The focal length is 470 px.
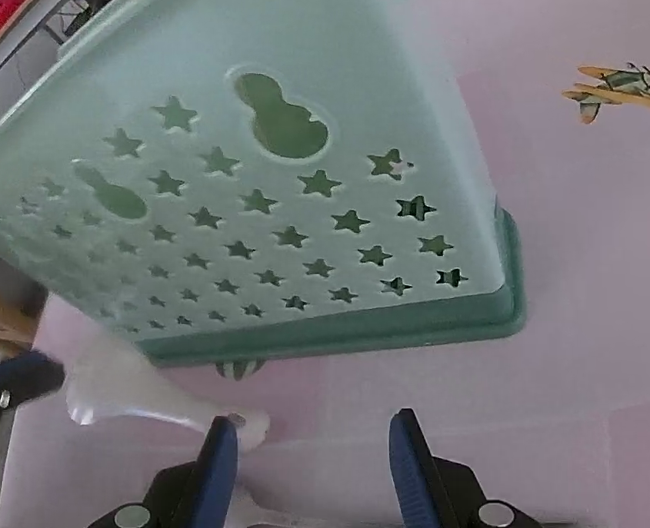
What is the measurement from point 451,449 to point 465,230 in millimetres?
71

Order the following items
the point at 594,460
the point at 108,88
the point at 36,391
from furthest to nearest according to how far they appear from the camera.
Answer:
the point at 36,391 > the point at 594,460 > the point at 108,88

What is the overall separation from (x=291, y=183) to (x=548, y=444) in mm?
106

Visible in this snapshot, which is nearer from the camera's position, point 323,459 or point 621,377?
point 621,377

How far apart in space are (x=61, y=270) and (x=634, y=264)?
213mm

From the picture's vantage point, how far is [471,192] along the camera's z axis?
111 millimetres

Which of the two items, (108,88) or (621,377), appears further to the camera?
(621,377)

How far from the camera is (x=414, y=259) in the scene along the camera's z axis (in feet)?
0.436

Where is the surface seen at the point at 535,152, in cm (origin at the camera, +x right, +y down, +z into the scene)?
(9.3, -5.1, 19.3)

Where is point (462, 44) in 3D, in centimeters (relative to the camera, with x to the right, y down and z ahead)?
(8.6, -13.9, 26.8)

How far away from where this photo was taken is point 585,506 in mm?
108

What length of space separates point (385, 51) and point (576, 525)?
13.0 cm

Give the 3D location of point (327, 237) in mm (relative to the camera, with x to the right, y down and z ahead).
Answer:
(1, -7, 130)

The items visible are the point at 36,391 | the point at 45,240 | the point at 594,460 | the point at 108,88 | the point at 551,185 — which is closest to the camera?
the point at 108,88

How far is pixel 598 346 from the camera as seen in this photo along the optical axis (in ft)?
0.441

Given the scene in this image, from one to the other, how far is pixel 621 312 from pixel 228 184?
12.9 cm

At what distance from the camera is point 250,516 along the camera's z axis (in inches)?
5.89

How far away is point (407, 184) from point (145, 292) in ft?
0.367

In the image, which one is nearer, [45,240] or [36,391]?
[45,240]

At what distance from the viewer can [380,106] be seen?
90mm

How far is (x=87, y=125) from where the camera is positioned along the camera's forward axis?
0.334 feet

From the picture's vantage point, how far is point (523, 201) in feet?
0.595

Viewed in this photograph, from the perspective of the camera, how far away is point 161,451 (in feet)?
0.643
